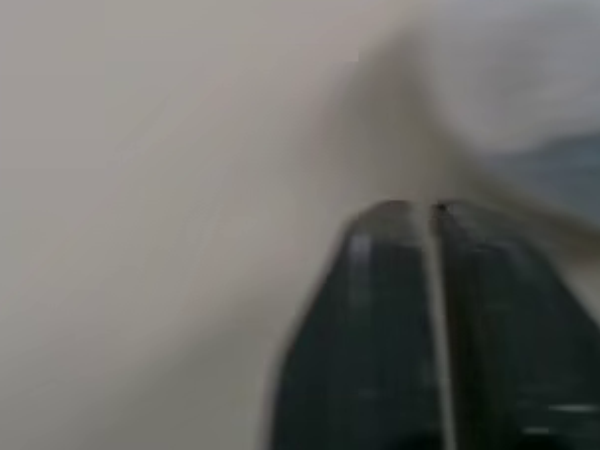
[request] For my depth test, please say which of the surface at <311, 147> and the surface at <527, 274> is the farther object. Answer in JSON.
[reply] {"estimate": "surface at <311, 147>"}
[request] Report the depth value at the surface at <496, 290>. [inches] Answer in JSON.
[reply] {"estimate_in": 3.0}
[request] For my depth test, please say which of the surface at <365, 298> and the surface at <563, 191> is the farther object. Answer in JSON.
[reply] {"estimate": "surface at <563, 191>"}
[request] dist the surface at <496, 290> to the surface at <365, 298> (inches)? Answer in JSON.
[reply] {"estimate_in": 0.5}
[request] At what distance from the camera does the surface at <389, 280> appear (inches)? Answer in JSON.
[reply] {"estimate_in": 3.0}
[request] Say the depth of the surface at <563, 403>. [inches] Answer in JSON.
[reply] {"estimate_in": 2.6}
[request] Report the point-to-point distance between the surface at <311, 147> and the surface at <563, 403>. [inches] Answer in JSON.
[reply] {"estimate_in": 5.2}
